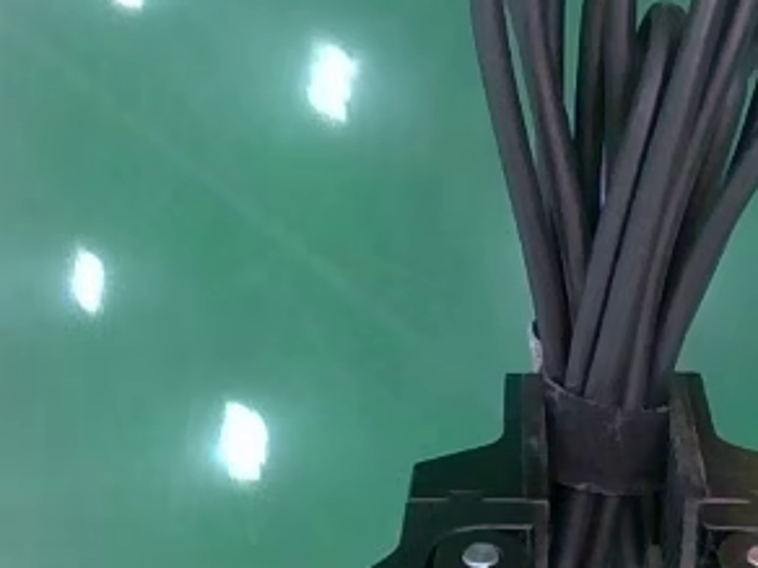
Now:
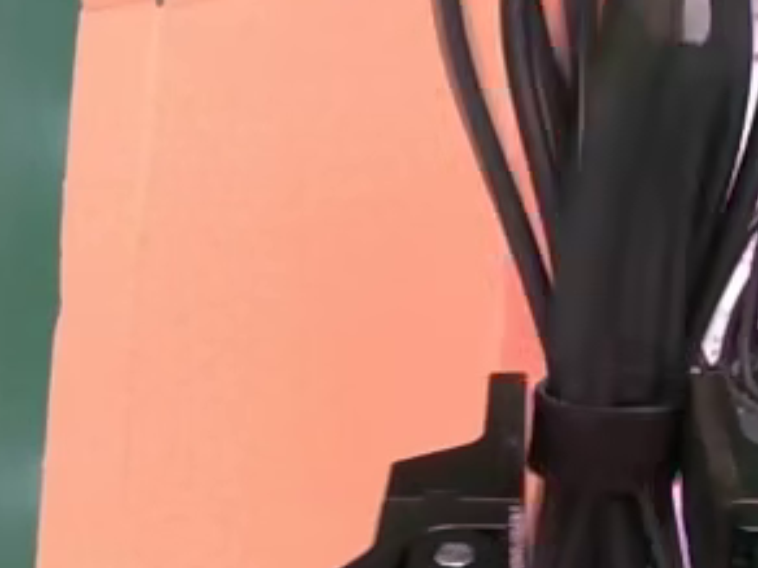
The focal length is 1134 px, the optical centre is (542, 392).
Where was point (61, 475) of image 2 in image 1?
out of view
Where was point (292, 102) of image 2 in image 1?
out of view
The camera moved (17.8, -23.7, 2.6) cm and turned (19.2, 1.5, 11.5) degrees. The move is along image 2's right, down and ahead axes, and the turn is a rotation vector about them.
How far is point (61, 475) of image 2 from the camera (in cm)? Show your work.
Same point in image 1: out of view, so can't triangulate
Depth ~ 52.6 cm
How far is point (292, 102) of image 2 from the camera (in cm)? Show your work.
Same point in image 1: out of view, so can't triangulate
Depth ~ 42.1 cm
